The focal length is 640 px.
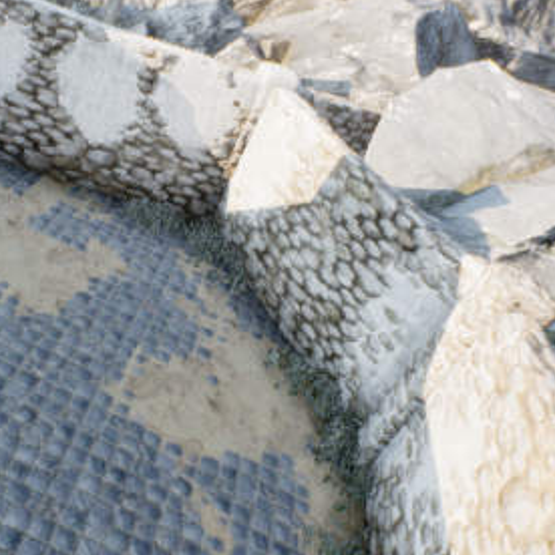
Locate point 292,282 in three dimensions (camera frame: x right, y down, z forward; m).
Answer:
(0.16, 0.08, 10.83)

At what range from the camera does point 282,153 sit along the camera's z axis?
36.6 ft

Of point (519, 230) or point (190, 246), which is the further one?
point (190, 246)

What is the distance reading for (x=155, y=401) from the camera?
27.2 ft

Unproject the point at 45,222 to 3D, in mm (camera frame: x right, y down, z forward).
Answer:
(-3956, -939, 10354)

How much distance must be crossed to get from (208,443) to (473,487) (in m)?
3.10

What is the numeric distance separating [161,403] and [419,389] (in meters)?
3.20

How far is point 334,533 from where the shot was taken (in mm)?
7986

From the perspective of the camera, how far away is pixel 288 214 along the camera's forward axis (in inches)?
432

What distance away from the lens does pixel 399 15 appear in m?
16.7

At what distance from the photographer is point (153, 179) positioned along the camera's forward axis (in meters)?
12.0

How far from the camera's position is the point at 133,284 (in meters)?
10.1

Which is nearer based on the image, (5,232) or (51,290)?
(51,290)

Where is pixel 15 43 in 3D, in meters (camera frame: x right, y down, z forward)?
(-4.42, -3.95, 10.12)

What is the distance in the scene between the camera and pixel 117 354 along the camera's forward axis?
28.3 feet

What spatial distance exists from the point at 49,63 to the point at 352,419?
7.58 meters

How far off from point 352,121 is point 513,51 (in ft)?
31.2

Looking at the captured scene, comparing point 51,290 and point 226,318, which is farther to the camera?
point 226,318

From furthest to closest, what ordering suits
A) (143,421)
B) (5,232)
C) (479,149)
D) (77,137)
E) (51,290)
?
(479,149) > (77,137) > (5,232) > (51,290) > (143,421)

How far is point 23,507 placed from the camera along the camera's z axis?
6195 millimetres

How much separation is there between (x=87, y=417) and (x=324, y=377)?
3.89m

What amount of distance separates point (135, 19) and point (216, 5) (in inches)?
104

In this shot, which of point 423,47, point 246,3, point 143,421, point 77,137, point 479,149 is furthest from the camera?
point 246,3
